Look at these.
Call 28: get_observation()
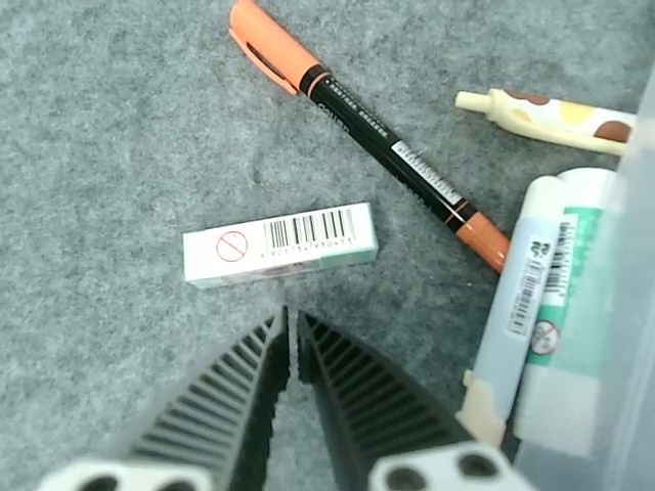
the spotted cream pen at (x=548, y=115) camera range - 0.151 m
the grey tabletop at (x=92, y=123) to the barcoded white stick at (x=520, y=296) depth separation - 0.042 m
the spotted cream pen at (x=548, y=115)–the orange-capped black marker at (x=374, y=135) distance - 0.056 m
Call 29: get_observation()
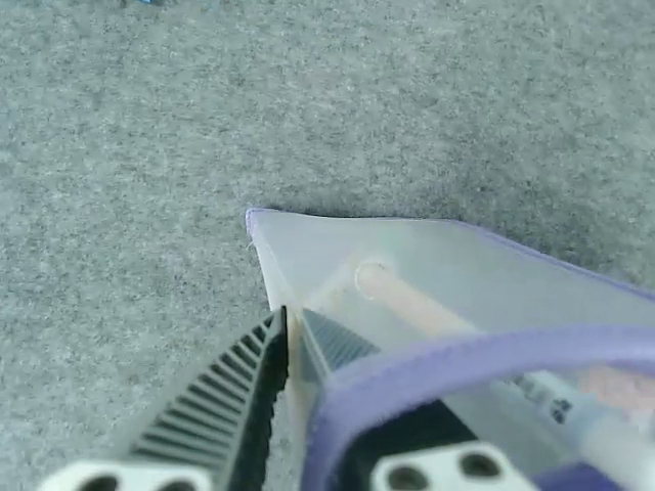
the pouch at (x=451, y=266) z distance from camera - 0.263 m
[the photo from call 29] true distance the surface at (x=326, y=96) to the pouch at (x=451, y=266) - 0.139 m
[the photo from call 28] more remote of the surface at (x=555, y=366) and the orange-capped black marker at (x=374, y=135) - the orange-capped black marker at (x=374, y=135)
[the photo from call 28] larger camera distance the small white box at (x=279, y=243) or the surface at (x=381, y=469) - the small white box at (x=279, y=243)
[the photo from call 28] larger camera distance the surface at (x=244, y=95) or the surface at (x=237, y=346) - the surface at (x=244, y=95)
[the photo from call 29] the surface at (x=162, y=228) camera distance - 0.288 m
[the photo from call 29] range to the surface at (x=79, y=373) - 0.271 m
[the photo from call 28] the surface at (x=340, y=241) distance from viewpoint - 0.140 m
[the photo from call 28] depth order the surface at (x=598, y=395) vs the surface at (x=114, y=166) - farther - the surface at (x=114, y=166)
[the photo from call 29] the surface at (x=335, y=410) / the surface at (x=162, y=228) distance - 0.226 m
